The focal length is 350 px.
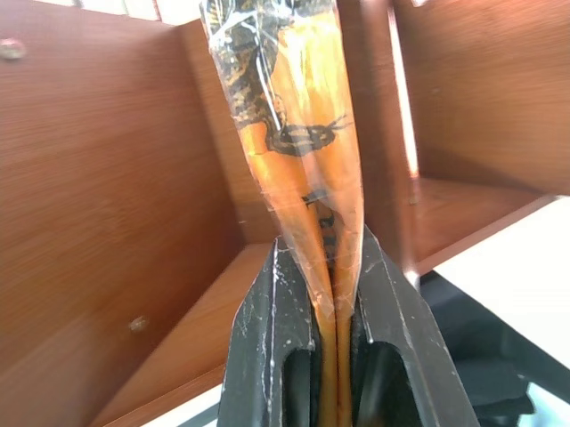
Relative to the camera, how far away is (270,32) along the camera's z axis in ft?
0.20

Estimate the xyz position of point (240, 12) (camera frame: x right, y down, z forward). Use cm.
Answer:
(-0.8, -3.6, 6.2)

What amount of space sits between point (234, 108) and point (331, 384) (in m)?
0.06

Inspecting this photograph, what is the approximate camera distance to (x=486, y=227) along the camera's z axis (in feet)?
0.87

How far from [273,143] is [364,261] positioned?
0.03 meters

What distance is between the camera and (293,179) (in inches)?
2.49

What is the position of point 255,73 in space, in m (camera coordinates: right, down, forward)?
(-0.005, -0.025, 0.062)

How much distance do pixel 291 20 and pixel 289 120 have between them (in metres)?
0.02

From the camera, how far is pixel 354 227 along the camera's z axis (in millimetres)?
65

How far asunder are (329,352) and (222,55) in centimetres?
5.8

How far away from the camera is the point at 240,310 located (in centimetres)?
6.7

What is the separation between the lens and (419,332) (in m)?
0.06

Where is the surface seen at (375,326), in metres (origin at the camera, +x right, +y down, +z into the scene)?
(0.016, 0.020, 0.061)

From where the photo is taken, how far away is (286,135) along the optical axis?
0.06 m

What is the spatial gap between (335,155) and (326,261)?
0.78 inches

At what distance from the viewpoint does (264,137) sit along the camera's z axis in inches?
2.49

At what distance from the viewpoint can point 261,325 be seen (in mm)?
62
